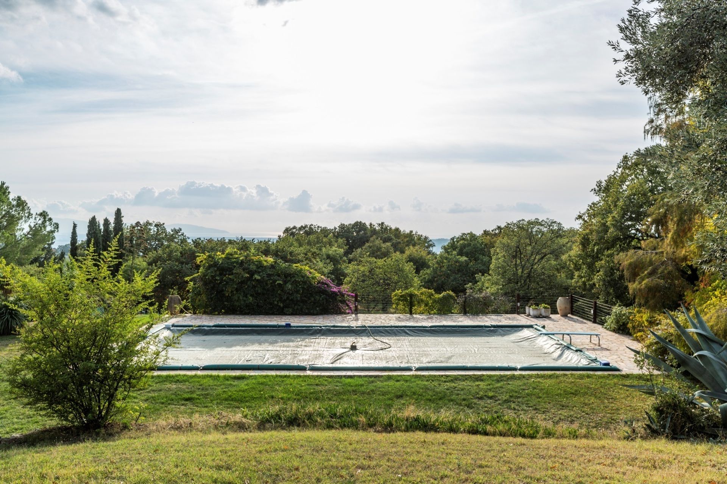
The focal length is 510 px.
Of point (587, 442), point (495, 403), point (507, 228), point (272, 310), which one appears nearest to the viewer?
point (587, 442)

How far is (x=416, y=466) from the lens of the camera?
16.1 ft

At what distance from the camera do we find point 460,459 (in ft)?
16.8

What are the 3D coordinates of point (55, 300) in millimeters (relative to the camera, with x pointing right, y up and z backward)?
(-3904, -744, -6527)

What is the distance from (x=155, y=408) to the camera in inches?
307

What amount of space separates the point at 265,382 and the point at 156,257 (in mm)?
17823

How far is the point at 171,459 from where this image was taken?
496 centimetres

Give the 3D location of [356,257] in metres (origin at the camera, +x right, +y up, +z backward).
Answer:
(-0.52, -1.24, -40.22)

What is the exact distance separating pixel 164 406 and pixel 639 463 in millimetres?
6446

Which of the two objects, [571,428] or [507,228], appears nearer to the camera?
[571,428]

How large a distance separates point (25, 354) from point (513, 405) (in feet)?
22.8

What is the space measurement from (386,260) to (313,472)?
23.0 m

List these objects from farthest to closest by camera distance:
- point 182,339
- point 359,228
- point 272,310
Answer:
point 359,228 → point 272,310 → point 182,339

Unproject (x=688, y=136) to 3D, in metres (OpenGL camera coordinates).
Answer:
(3.50, 1.14, -5.54)

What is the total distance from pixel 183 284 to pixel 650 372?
803 inches

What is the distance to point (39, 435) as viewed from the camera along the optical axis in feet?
20.9

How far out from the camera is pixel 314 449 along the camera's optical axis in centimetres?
536

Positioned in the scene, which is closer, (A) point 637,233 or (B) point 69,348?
(B) point 69,348

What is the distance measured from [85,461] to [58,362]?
1.87 meters

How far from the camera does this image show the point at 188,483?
4.43m

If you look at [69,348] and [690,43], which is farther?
[69,348]

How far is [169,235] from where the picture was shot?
32094 millimetres

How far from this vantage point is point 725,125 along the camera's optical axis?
190 inches
